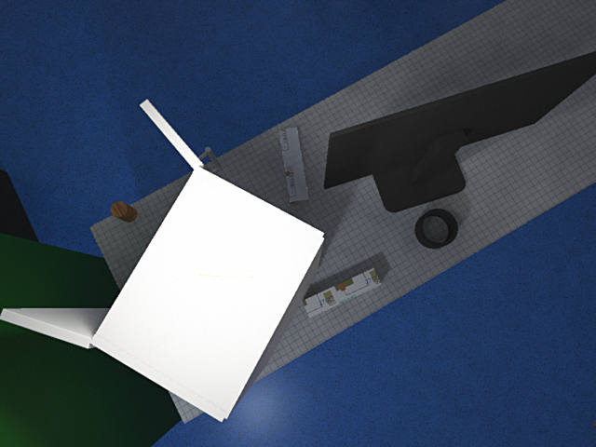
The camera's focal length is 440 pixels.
[request] From the camera, how far is the cylinder located at x=124, y=211? I need it in cm. A rough figure will do.
[reply] The cylinder located at x=124, y=211 sits about 109 cm away.
[request] Compare the point at x=457, y=275 with the monitor located at x=445, y=133: which one is closer to the camera?
[reply] The monitor located at x=445, y=133 is closer.
[request] Tell me the distance from the viewpoint to the box located at x=342, y=292. I need it in cm. A rough figure will do.
[reply] Roughly 107 cm from the viewpoint.
[request] How far does the point at x=195, y=196 lie from the point of view of this shot? I need it in cm. A rough figure will do.
[reply] Estimated at 61 cm.
[request] Depth of the point at x=560, y=39 from the viewer? I need it in cm. A rough figure will do.
[reply] That's 122 cm.
[request] camera to the point at x=5, y=352 distance pls
I need it in cm. A rough figure will do.
[reply] I'd estimate 78 cm.
[request] What's the depth of the point at x=408, y=190 in this frame? I need it in cm. A rough figure will do.
[reply] Approximately 114 cm.
[request] What depth would a depth sensor at the camera report for the point at x=97, y=366? I need it in cm. A rough figure will do.
[reply] 105 cm from the camera.
